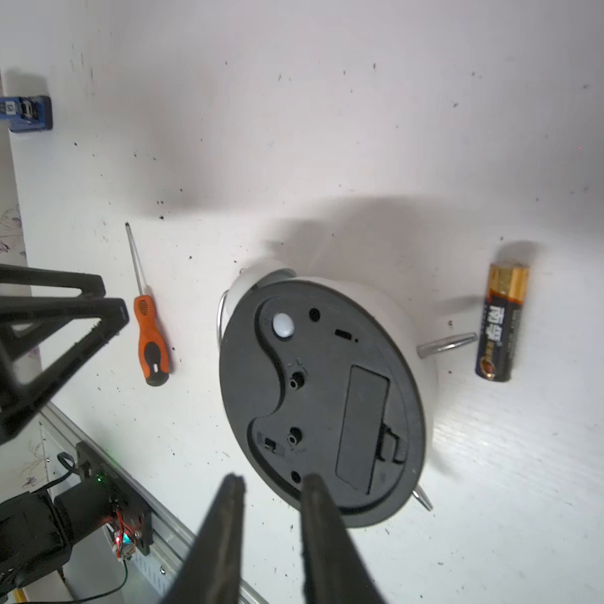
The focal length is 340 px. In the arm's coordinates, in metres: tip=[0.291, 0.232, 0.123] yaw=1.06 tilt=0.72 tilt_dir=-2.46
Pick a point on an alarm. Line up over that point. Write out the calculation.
Alarm: pixel (323, 397)
Spot straight below the gripper: (367, 396)
Error right in the image: about -0.022 m
Error up in the image: about -0.008 m
Image right, in the arm's axes = (cos(yaw), sin(yaw)) = (cos(1.06), sin(1.06)) = (0.489, 0.872)
Image up, in the arm's axes = (-sin(yaw), cos(yaw)) = (-0.872, 0.489)
Move = error right * image right + error up * image up = -0.022 * (0.489, 0.872) + (-0.008) * (-0.872, 0.489) = (-0.004, -0.023) m
New position = tip + move = (0.291, 0.232) + (-0.004, -0.023) = (0.287, 0.209) m
Distance to move = sqrt((-0.004)^2 + (-0.023)^2) = 0.023 m
Already lined up (within 0.02 m)? 0.023 >= 0.02, so no
